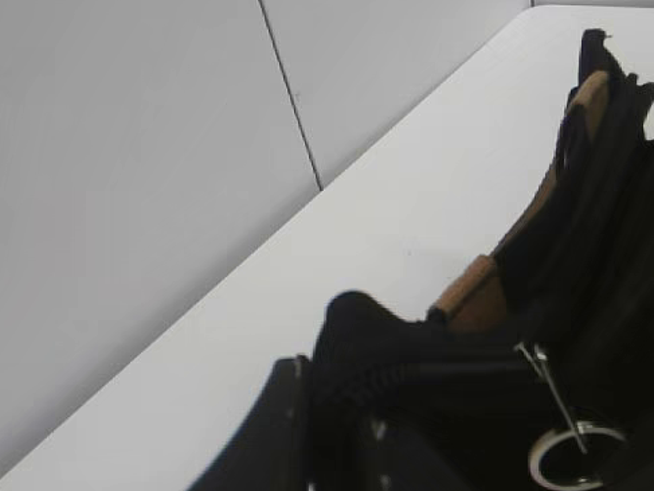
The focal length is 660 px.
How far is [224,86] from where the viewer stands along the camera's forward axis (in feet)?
1.83

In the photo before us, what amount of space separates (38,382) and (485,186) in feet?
1.31

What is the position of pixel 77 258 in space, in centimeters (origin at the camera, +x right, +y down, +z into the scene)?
(-19.1, 1.0, 50.4)

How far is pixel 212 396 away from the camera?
467 millimetres

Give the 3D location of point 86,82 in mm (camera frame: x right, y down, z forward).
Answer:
(-172, -117, 471)

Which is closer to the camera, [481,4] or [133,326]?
[133,326]

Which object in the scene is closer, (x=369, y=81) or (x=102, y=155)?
(x=102, y=155)

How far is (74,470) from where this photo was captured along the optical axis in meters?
0.45

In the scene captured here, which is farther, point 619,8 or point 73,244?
point 619,8

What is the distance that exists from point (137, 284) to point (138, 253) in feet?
0.09

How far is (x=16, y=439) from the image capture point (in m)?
0.51

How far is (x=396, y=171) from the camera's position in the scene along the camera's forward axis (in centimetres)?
63.0

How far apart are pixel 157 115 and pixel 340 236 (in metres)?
0.18

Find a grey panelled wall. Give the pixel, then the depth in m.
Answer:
[85, 135], 0.481 m

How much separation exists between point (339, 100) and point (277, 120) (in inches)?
3.21

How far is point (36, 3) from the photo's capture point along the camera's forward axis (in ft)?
1.42

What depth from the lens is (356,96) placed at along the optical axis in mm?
675

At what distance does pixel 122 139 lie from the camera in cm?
50.3
